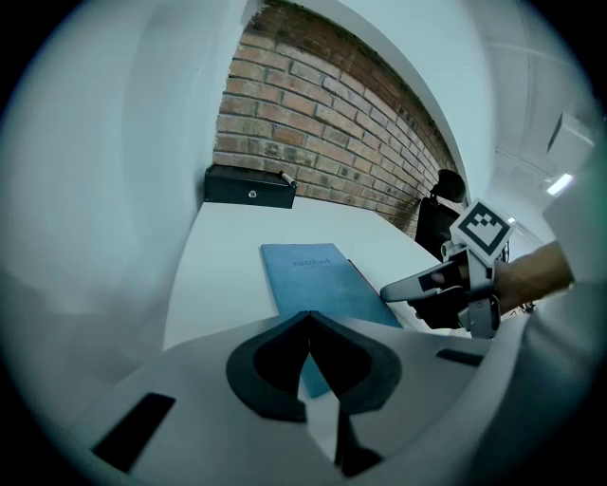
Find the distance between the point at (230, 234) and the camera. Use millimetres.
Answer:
244
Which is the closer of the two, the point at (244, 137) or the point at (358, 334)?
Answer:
point at (358, 334)
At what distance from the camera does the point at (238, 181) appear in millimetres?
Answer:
322
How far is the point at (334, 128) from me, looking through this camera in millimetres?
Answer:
454
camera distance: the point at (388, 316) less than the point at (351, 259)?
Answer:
yes
